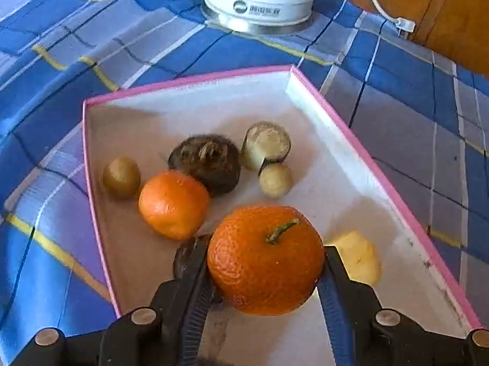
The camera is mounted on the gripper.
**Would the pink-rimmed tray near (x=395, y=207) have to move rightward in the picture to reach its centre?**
no

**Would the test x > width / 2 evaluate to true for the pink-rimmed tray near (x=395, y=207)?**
yes

